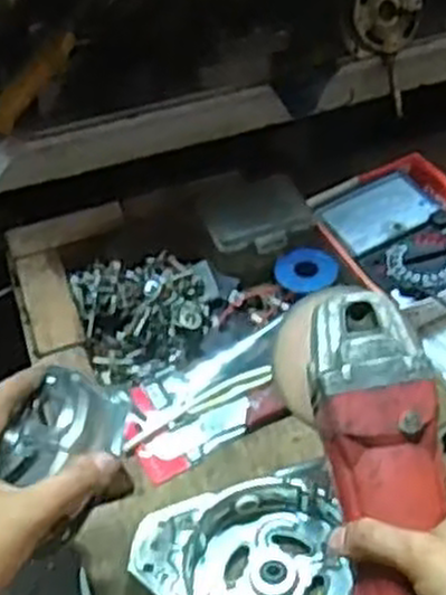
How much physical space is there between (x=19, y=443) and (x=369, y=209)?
42.1 cm

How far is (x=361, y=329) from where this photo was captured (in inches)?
19.91

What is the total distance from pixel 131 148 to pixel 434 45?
312mm

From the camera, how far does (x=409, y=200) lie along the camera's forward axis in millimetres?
805

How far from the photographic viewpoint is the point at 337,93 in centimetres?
83.9

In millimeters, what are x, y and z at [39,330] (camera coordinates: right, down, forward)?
(-151, 29, 749)

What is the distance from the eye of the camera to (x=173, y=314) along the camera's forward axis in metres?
0.74

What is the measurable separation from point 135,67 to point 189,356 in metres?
0.30

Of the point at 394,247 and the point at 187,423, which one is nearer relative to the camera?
the point at 187,423

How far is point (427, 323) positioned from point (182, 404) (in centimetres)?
21.5

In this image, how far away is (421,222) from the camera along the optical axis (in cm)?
78.5

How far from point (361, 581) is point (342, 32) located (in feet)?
1.87

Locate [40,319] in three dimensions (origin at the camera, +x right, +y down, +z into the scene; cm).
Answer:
(-15.1, 2.0, 75.4)

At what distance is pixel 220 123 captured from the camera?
86.2 cm

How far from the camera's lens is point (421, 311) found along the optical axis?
726mm

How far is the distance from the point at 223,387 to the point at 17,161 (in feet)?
0.95

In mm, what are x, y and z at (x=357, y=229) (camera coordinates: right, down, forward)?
(120, -59, 787)

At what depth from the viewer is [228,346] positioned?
0.73m

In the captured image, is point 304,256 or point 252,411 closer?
point 252,411

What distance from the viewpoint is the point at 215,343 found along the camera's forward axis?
0.74m
